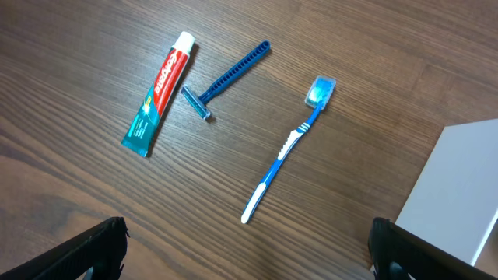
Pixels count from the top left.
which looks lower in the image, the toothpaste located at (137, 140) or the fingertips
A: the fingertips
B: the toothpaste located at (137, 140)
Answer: A
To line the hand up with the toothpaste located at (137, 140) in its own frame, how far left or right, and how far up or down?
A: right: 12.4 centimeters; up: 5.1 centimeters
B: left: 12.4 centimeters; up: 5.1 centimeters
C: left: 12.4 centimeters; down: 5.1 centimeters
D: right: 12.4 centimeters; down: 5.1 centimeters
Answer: C
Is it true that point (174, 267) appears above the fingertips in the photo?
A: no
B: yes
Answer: A
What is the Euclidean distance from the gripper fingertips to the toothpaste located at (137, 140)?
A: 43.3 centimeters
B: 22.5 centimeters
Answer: B
